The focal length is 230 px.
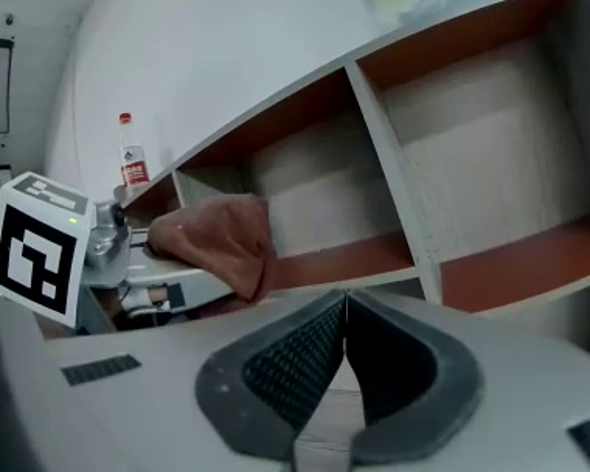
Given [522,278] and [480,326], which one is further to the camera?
[522,278]

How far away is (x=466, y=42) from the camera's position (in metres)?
0.154

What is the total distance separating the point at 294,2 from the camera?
0.947 feet

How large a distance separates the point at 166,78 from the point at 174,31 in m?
0.133

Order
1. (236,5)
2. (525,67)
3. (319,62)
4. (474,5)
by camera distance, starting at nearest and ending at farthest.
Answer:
(474,5), (525,67), (319,62), (236,5)

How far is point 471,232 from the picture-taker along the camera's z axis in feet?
0.901

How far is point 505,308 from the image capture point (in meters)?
0.173

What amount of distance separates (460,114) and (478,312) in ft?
0.811

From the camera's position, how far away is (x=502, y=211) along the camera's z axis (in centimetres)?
24.3

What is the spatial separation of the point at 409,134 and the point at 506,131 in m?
0.137

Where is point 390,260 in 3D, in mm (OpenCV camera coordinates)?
(104, 30, 248)

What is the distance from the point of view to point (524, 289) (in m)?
0.171

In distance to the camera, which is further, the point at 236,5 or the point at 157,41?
the point at 157,41

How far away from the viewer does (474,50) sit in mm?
173

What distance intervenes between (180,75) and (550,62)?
2.452ft

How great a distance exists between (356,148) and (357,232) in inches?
5.22

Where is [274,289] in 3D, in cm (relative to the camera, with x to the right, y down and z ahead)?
(-2.8, 7.0, 31.6)

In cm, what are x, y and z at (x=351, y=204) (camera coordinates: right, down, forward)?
(8.8, -4.8, 35.5)

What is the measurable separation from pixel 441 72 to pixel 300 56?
233mm

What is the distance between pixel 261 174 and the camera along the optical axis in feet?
1.411

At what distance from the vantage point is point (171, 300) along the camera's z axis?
0.169 metres

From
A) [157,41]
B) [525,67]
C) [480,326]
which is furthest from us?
[157,41]

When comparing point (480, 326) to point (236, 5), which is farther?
point (236, 5)
